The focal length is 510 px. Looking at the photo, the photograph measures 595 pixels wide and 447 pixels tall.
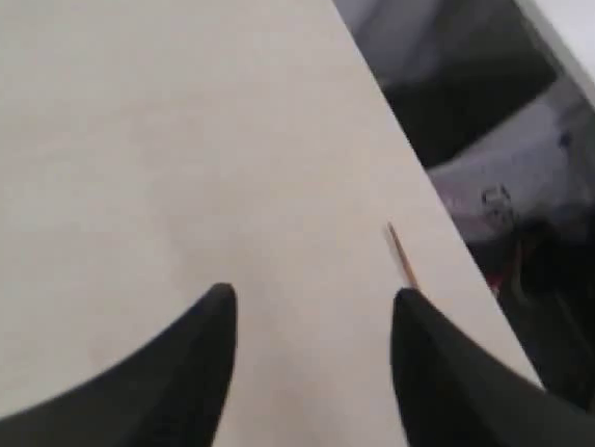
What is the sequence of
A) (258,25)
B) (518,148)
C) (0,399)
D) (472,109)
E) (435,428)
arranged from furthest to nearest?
(472,109), (518,148), (258,25), (0,399), (435,428)

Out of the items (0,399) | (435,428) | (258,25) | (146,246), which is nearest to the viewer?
(435,428)

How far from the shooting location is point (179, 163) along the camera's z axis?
0.476 meters

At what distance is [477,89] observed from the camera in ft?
5.744

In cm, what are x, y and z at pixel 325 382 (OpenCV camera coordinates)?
(2.4, 13.6, 45.1)

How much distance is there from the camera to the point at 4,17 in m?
0.473

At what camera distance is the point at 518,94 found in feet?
5.834

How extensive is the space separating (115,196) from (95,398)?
0.400 m

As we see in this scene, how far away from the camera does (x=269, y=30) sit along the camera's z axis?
1.867ft

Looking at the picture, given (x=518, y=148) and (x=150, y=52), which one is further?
(x=518, y=148)

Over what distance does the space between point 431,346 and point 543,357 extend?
5.564ft

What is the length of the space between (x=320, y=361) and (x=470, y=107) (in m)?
1.532

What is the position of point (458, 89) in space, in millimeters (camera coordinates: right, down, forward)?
(541, -449, 1700)

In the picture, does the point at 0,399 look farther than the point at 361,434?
No

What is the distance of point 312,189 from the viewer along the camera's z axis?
512 mm

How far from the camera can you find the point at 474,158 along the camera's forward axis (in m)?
1.174

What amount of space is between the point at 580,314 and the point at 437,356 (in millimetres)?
1747

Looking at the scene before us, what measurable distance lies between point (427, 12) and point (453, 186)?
0.423 m

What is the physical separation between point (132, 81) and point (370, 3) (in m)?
0.725

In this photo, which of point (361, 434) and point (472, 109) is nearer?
point (361, 434)

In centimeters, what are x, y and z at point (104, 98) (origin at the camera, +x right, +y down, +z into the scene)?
(-18.0, -11.7, 47.5)

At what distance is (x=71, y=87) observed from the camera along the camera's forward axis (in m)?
0.469

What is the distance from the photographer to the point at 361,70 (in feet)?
1.943
